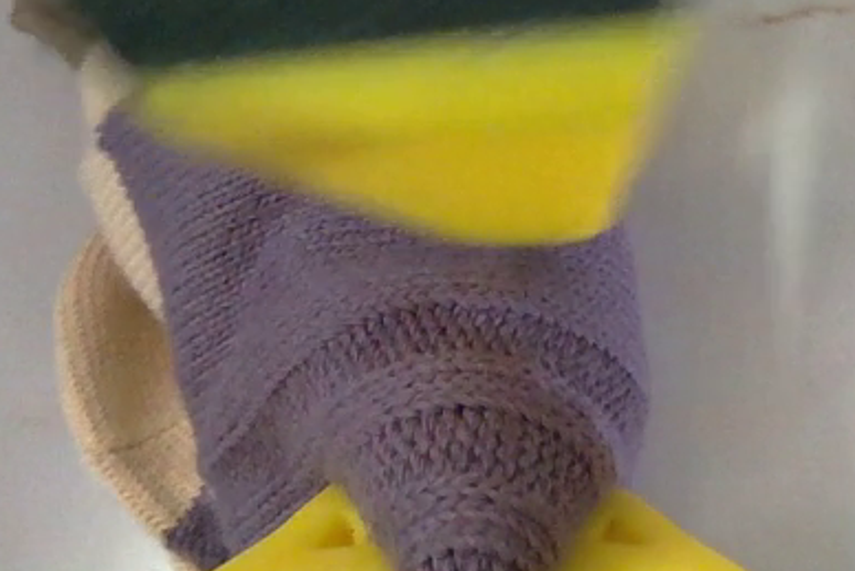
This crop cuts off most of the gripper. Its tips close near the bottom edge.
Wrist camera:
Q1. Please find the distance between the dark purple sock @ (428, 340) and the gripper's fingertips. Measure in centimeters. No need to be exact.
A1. 3 cm

